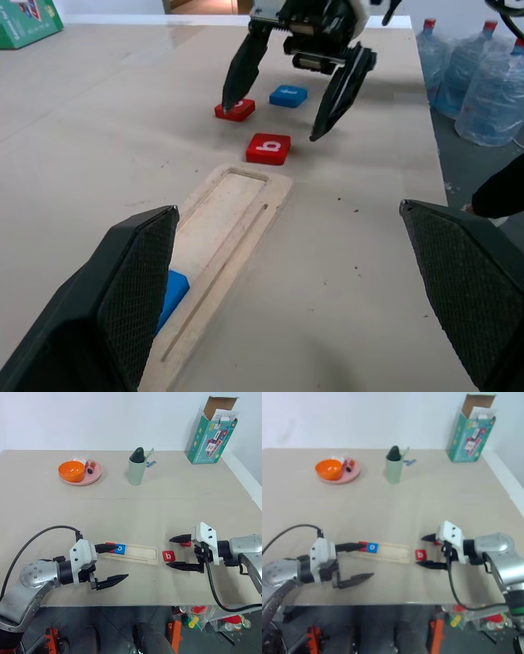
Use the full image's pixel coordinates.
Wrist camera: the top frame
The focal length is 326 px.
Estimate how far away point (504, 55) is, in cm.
104.1
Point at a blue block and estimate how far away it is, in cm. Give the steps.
Pixel: (288, 96)
Opposite edges: (271, 93), (306, 99)
Size in pixels = √((306 − 271)² + (99 − 93)²) = 36 px
True size ≈ 3.5 cm
Distance = focal length × true size ÷ size in pixels = 326 × 3.5 ÷ 36 = 31.7 cm
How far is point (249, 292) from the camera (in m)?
0.162
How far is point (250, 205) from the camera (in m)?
0.211
